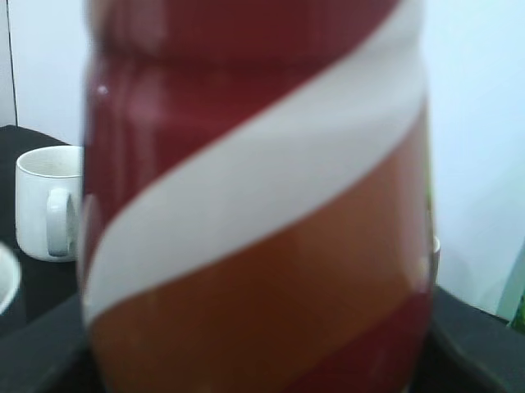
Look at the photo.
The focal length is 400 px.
(1) Do you know how wide the white mug at pixel (x=59, y=224) is? Answer in millimeters. A rough figure will do.
Solution: Approx. 53 millimeters.
